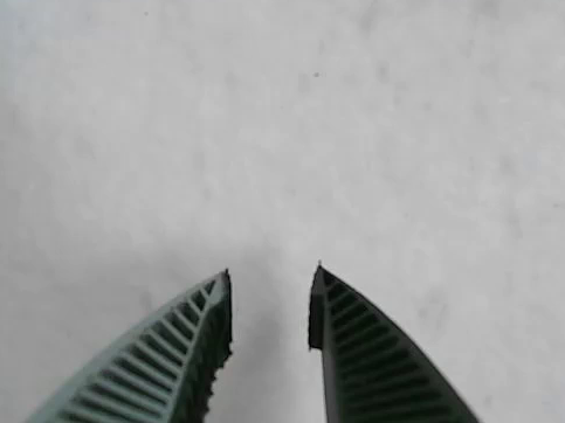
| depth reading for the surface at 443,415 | 3.5 inches |
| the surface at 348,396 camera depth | 3.7 inches |
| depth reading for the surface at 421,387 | 3.7 inches |
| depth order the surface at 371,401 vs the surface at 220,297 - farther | The surface at 220,297 |
